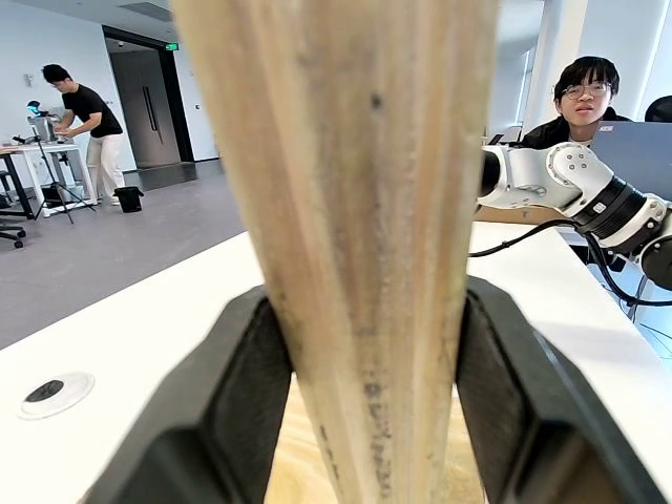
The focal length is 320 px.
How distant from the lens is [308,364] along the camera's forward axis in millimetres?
76

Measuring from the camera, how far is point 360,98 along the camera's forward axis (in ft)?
0.158

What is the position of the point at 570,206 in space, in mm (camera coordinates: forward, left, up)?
(332, -224, 65)

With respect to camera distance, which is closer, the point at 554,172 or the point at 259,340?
the point at 259,340

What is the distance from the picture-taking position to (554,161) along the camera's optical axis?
319 millimetres

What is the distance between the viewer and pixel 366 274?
0.201 ft

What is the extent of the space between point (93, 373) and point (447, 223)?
16.11 inches

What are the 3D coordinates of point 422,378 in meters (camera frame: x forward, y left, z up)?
(0.075, -0.016, -0.026)

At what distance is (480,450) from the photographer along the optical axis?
0.068 m

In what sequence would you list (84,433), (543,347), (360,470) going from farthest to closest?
1. (84,433)
2. (360,470)
3. (543,347)

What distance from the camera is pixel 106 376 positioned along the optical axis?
32.5 cm

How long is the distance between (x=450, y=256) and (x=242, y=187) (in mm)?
42

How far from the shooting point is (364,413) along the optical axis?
0.078 m

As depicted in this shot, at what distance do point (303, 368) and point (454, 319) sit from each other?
1.49 inches

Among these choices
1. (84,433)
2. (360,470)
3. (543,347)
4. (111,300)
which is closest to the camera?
(543,347)

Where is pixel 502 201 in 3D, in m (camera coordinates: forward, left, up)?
(0.329, -0.152, 0.070)

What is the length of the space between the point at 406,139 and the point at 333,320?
0.124 ft

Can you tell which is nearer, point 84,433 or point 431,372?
point 431,372

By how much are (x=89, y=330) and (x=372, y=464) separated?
454mm

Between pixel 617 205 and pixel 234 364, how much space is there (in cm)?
38.9

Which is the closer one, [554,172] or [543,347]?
[543,347]

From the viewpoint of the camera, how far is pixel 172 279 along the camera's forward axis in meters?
0.520

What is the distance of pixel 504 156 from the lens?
32.0 cm
